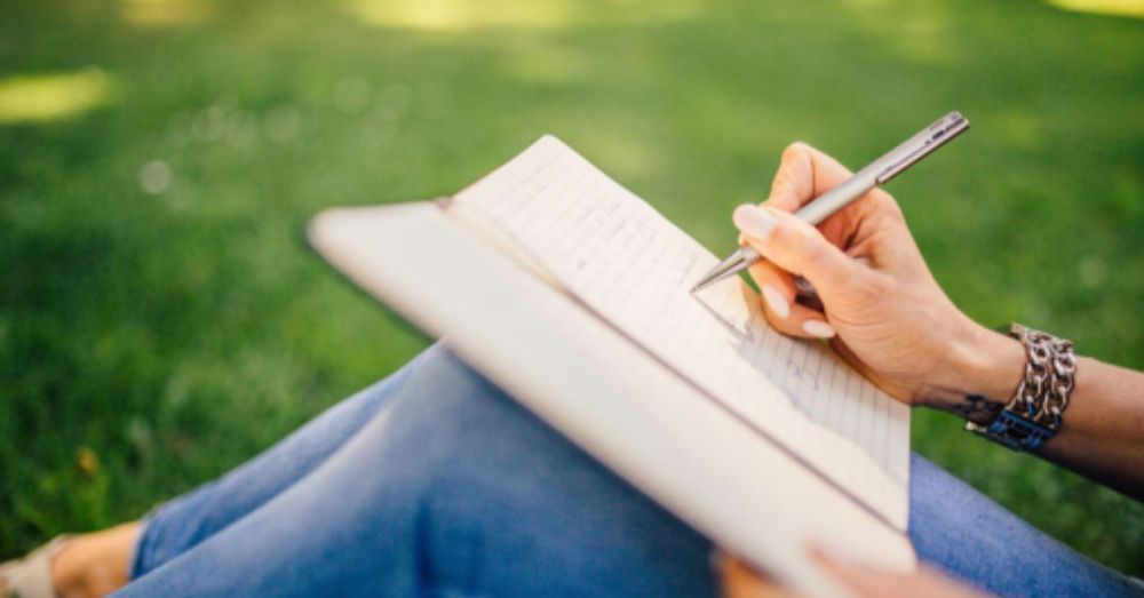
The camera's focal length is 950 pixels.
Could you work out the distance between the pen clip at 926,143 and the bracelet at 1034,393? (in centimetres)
10.9 cm
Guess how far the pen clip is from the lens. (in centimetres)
39.3 cm
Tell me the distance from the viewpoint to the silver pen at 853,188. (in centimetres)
39.2 cm
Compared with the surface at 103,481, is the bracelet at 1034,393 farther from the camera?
No
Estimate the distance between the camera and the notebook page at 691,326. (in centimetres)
33.9 cm
